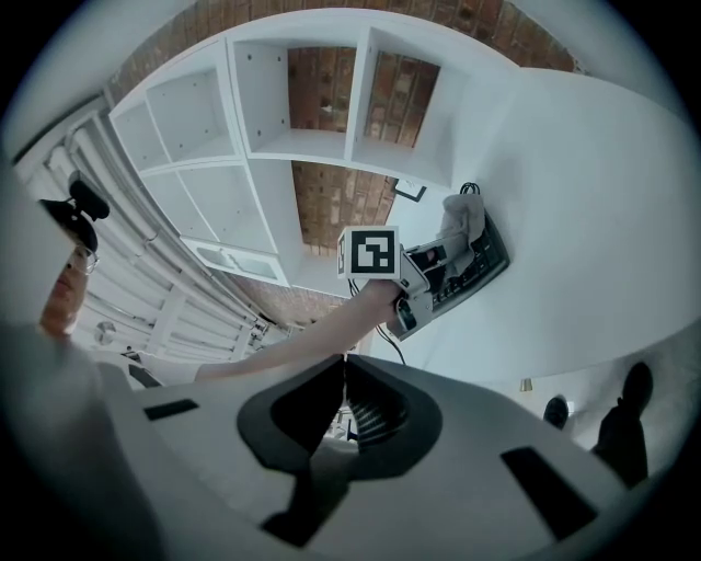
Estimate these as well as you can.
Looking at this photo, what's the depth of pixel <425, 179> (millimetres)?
314
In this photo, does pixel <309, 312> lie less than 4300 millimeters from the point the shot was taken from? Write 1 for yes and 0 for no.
1
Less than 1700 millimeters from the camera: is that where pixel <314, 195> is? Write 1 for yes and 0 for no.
1
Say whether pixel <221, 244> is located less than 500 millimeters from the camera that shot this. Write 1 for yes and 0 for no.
0
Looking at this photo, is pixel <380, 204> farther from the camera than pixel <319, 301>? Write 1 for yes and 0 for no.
0
